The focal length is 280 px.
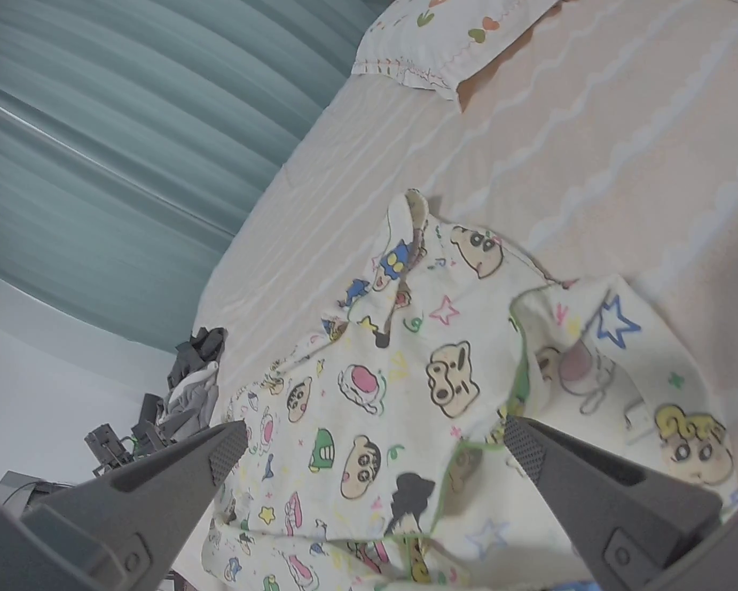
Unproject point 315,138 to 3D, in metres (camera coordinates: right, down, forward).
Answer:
(-0.183, -0.537, 0.861)

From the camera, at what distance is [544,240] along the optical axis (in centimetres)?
17.0

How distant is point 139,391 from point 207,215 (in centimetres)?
182.3

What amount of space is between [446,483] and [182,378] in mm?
809

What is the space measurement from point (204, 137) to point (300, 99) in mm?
542

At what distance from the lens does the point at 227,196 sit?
1.45m

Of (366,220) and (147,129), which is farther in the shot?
(147,129)

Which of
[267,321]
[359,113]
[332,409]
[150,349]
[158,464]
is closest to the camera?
[158,464]

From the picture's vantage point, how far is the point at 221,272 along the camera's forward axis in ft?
4.17

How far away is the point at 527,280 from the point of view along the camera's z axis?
157mm

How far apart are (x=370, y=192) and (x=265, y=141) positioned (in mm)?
1245

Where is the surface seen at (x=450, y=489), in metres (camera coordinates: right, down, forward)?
(0.051, 0.122, 0.150)

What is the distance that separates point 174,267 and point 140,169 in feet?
2.35

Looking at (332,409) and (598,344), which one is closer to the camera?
(598,344)

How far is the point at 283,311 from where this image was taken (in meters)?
0.46

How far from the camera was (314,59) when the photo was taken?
1059 millimetres

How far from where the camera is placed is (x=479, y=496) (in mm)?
139

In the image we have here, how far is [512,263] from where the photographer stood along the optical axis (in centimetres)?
16.7

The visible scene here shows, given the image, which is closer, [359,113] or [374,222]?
[374,222]

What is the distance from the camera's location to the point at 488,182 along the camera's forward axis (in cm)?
22.5

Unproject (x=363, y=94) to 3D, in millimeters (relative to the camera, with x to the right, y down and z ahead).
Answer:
(-15, -540, 641)

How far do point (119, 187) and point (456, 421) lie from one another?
6.569ft

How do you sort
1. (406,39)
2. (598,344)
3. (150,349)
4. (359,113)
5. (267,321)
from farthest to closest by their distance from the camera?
(150,349) → (359,113) → (267,321) → (406,39) → (598,344)
